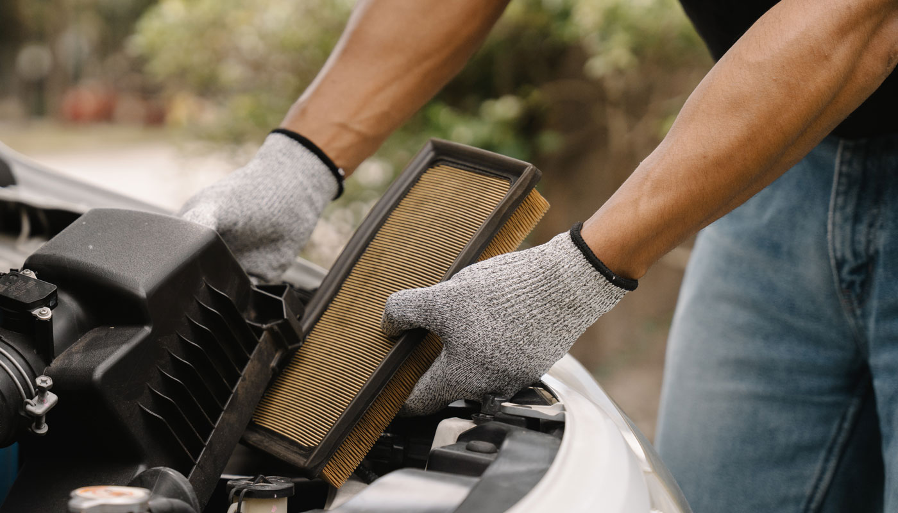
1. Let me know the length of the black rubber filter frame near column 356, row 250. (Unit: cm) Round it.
Somewhere around 29 cm.
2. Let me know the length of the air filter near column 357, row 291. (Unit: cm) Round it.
Somewhere around 29 cm.
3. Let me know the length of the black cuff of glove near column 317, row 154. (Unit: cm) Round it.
Somewhere around 8 cm.
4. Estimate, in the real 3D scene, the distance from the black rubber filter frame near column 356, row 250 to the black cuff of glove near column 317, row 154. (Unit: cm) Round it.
My estimate is 13 cm.
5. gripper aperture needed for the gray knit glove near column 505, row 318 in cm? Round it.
The gray knit glove near column 505, row 318: about 10 cm.
